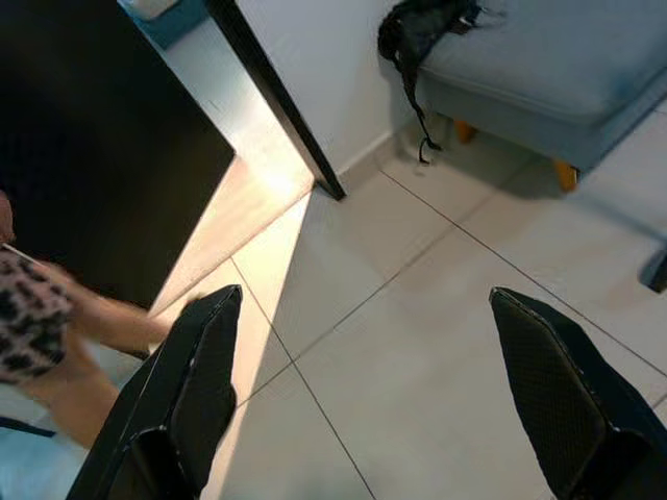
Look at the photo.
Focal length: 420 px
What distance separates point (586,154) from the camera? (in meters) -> 0.826
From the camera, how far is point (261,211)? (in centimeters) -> 136.7
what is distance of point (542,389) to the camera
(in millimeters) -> 86
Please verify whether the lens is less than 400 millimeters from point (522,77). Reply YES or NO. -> NO
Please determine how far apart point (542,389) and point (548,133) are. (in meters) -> 0.870
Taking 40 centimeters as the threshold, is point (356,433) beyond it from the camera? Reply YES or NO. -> YES
